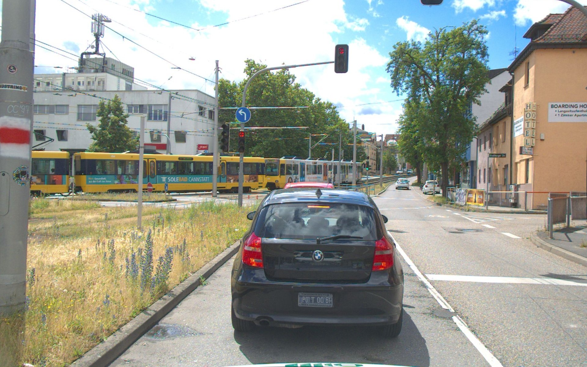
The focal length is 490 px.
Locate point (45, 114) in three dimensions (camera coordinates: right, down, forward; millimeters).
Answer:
(-37831, -9389, 73771)

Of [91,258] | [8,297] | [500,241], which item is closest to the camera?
[8,297]

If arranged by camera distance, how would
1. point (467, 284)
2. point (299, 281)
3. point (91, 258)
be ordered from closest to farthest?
point (299, 281)
point (467, 284)
point (91, 258)

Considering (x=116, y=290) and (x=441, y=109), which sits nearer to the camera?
(x=116, y=290)

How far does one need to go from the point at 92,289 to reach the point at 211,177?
4055 centimetres

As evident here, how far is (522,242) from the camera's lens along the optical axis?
1294cm

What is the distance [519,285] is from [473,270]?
1336 millimetres

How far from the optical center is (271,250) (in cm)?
445

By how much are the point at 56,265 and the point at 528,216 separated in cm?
2053

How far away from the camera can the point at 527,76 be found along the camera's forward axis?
28.8m

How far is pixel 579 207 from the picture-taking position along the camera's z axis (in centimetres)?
1650

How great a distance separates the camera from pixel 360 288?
4389 mm

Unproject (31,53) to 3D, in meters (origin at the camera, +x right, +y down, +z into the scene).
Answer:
(-2.60, -1.19, 4.82)

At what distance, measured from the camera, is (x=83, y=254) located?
8.69m

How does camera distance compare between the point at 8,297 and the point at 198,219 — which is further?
the point at 198,219

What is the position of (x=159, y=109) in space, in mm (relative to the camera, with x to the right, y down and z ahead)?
(-19664, -9583, 69799)

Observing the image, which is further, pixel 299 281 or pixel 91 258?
pixel 91 258

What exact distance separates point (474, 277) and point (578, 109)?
2237 centimetres

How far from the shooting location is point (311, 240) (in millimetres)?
4505

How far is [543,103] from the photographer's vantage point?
26.6 m

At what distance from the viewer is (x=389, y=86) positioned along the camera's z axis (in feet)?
127

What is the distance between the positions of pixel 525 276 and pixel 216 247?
5626 millimetres

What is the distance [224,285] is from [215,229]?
5.07 m
